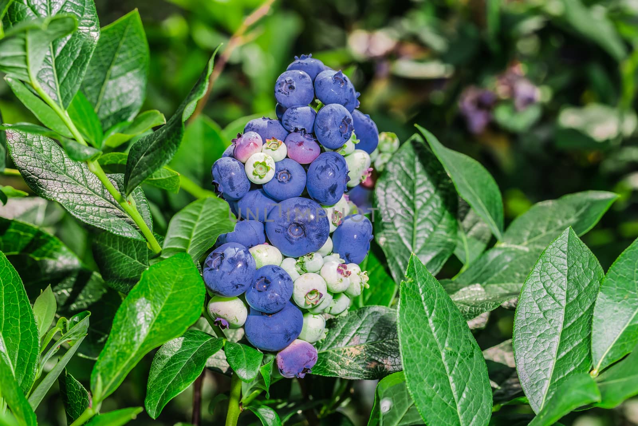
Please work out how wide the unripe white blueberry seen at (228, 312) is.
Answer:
0.010 metres
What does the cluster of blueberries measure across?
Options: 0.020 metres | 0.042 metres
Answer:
0.042 metres
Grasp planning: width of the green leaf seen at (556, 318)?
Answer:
0.021 metres
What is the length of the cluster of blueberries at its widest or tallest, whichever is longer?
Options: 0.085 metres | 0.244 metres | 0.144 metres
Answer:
0.085 metres
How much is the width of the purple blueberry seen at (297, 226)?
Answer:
0.017 metres
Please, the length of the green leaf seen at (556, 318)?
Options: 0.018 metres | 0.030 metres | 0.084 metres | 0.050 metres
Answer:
0.050 metres
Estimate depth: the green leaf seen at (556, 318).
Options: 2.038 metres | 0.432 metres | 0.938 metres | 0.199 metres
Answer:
0.199 metres
